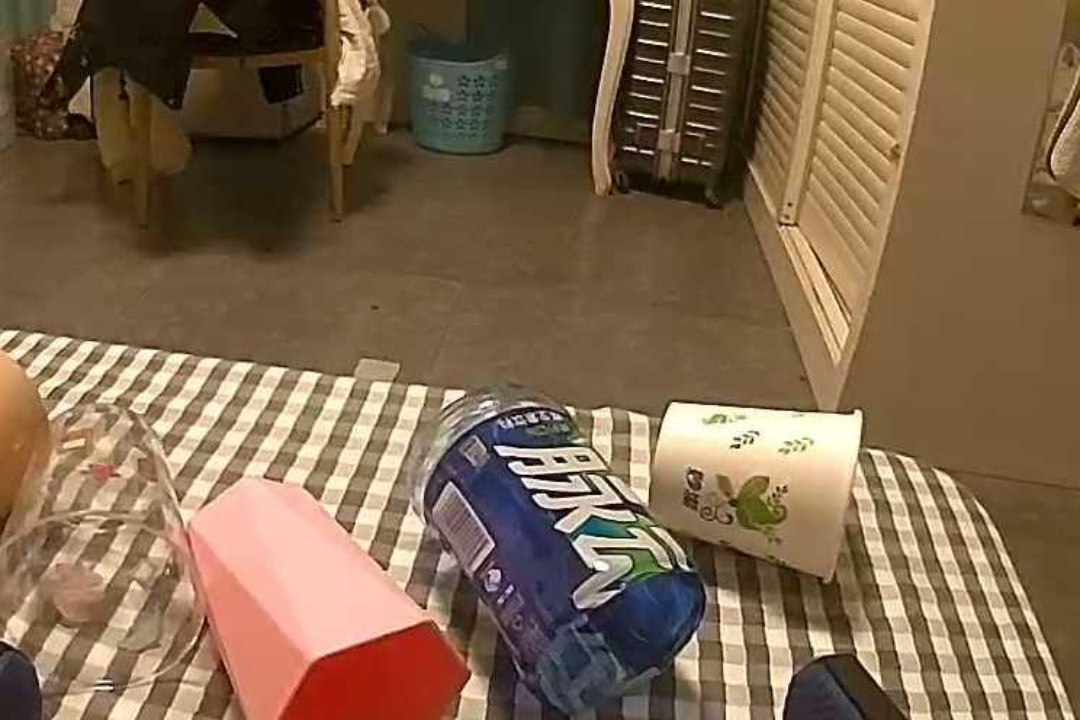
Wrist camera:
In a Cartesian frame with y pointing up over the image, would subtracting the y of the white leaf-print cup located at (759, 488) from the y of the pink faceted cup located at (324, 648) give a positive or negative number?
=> Negative
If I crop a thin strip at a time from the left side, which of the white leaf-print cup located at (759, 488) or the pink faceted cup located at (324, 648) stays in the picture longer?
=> The white leaf-print cup
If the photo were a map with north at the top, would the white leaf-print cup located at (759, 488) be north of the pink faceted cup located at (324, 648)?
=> Yes
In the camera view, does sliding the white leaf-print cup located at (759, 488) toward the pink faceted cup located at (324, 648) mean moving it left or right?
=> Left
